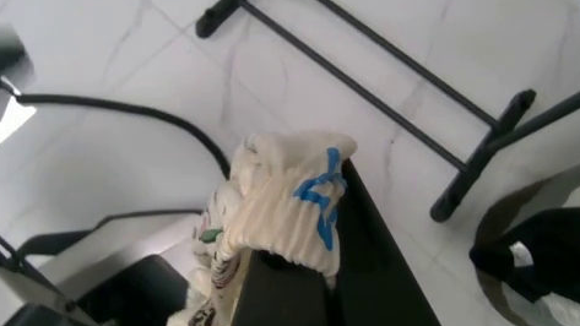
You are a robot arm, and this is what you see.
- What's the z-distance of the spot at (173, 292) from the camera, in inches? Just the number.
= 23.0
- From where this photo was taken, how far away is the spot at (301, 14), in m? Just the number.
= 1.007
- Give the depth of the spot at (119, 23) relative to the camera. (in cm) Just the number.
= 96.5
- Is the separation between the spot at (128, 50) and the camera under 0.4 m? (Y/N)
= N.
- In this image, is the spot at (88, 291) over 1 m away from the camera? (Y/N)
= N.
